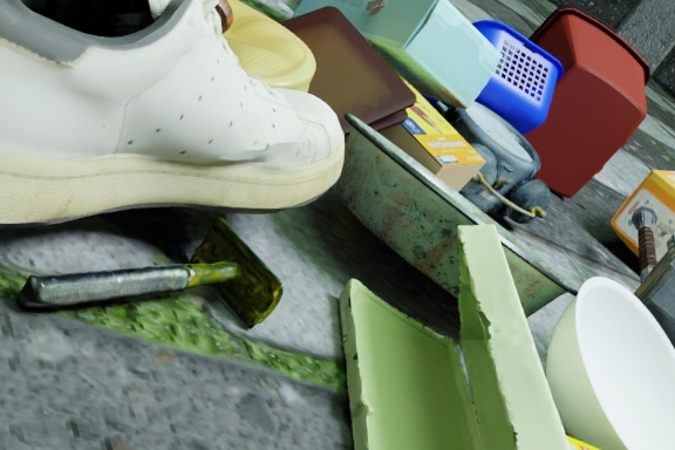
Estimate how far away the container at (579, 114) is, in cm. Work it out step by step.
Edges: (577, 9), (568, 197)
Real size: about 18.4 cm
Size in the image = sqrt((577 - 568)^2 + (197 - 9)^2) = 188 px
Focal length: about 1080 px
Distance from the camera = focal length * real size / size in the image = 1080 * 18.4 / 188 = 105.7 cm
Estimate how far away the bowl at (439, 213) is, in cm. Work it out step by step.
Edges: (345, 117), (573, 292)
Real size: about 15.4 cm
Size in the image = sqrt((573 - 345)^2 + (292 - 117)^2) = 287 px
Distance from the camera = focal length * real size / size in the image = 1080 * 15.4 / 287 = 58.0 cm
